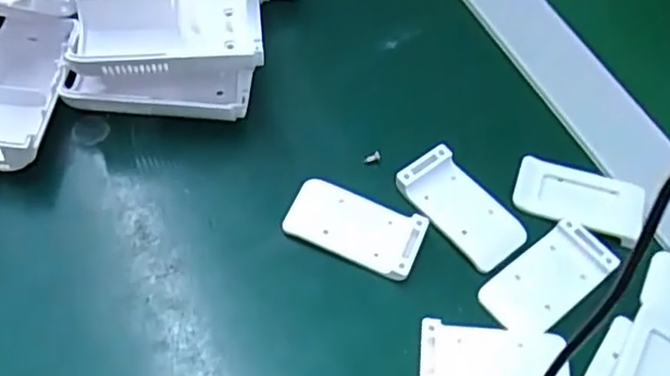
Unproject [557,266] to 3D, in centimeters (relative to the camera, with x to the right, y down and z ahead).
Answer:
(9.1, 3.2, 28.0)

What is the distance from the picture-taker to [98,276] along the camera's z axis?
26.7 centimetres

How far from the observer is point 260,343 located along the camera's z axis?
0.259 meters

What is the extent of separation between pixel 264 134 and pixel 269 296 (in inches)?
3.24

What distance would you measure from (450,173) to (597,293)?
78mm

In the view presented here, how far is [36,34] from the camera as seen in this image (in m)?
0.316

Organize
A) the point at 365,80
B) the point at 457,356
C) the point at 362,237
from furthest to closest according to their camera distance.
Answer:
1. the point at 365,80
2. the point at 362,237
3. the point at 457,356

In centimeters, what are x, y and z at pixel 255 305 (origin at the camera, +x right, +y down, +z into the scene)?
(-3.1, 4.6, 26.6)

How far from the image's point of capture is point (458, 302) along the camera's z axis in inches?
10.74

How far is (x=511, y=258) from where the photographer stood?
0.923 ft

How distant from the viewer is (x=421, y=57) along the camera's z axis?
34.3 cm

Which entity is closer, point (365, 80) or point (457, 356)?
point (457, 356)

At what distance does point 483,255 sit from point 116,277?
0.147m

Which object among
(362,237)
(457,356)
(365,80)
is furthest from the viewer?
(365,80)

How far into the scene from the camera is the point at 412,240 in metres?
0.278

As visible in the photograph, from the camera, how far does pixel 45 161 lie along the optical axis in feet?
0.961

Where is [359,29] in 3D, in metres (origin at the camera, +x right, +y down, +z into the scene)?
(0.013, -0.082, 0.353)

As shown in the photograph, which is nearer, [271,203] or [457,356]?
[457,356]

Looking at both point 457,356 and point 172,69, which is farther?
point 172,69

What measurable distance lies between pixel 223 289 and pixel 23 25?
6.14 inches

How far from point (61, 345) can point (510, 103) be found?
0.776 ft

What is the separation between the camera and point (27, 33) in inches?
12.40
